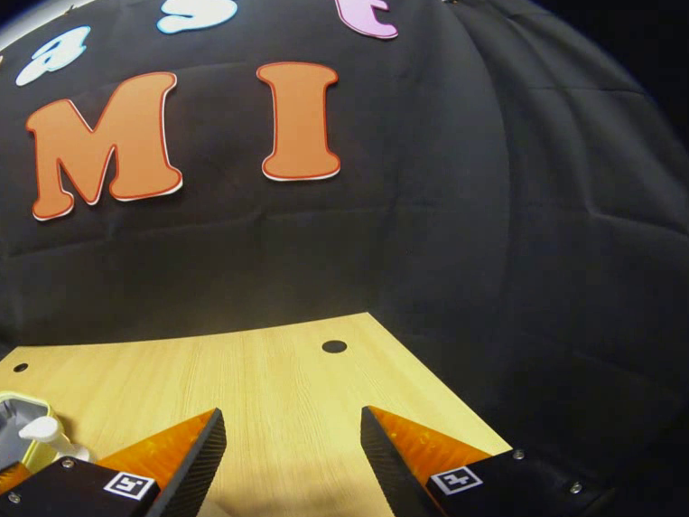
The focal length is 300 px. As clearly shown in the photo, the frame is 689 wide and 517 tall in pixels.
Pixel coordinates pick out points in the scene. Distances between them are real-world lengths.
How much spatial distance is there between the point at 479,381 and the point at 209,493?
80.0cm

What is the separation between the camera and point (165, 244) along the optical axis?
1.643 feet

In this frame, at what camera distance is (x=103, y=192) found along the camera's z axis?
0.407 meters

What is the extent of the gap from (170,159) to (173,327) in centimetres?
42.6

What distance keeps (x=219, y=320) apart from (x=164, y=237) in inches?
9.86

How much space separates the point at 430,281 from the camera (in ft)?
2.378

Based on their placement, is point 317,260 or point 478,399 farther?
point 478,399

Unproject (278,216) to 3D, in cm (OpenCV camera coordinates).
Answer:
(-13.1, -9.9, 57.6)

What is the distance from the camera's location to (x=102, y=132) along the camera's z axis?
14.20 inches

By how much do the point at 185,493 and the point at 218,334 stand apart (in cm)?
61.9

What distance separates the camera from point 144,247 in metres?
0.484

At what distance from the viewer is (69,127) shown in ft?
1.047

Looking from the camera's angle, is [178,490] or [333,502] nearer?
[178,490]

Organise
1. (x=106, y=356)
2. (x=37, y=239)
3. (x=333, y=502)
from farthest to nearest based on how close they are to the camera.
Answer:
(x=106, y=356) > (x=37, y=239) > (x=333, y=502)

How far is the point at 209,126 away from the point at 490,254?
0.715 m

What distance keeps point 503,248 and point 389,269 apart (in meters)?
0.316

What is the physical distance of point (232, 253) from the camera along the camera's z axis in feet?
1.851

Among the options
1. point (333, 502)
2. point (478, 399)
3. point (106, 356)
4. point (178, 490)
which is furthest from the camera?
point (478, 399)

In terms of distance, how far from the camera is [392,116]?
612 millimetres

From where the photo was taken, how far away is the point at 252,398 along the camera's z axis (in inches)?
15.79

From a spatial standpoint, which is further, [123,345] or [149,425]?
[123,345]

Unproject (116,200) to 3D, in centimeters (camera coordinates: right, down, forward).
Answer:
(-43.1, -14.5, 42.6)

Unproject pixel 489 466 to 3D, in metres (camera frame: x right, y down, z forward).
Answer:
(0.058, 0.077, 0.066)
